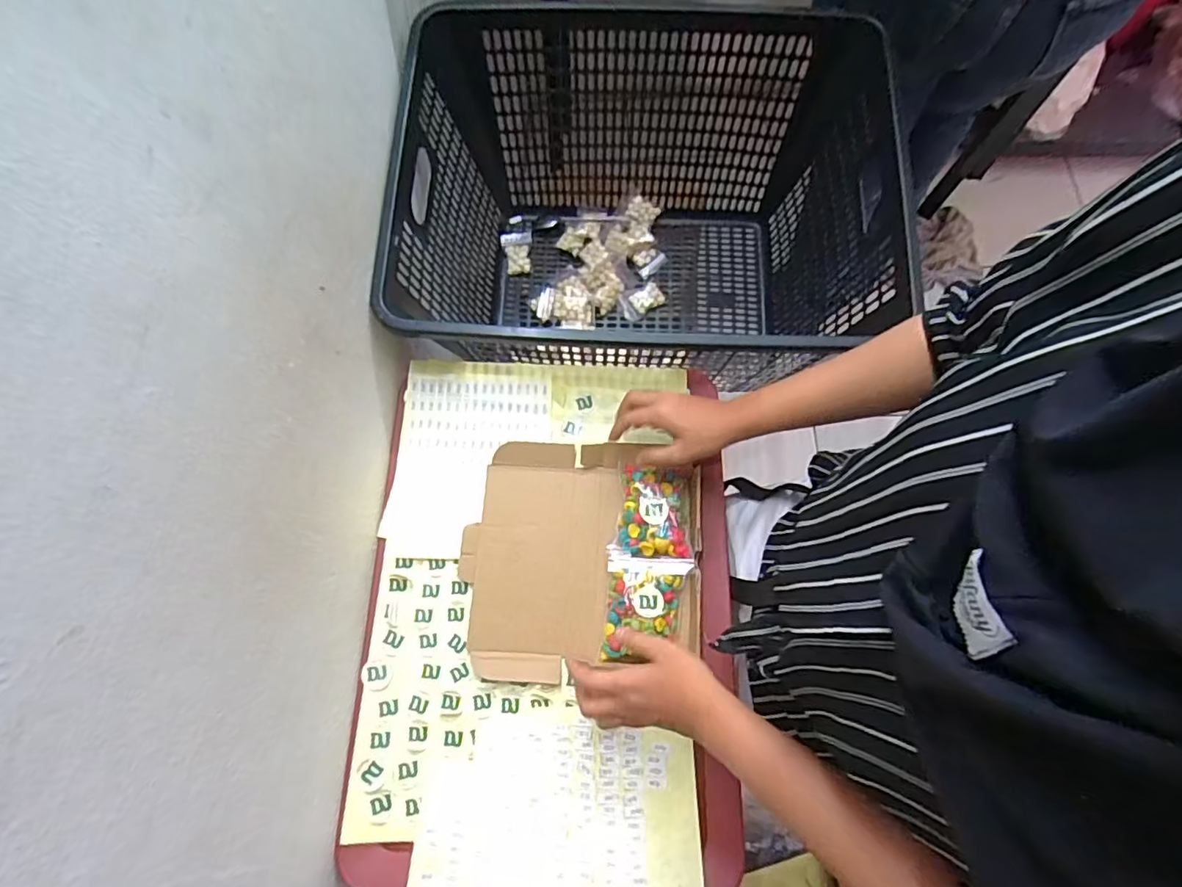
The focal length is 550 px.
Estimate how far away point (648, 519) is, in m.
0.57
